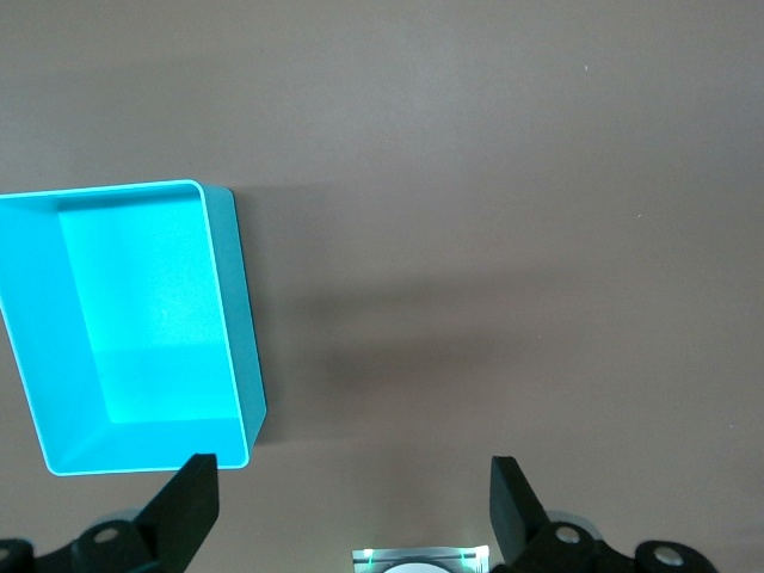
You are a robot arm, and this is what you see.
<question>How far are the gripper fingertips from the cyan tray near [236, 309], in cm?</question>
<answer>39.4</answer>
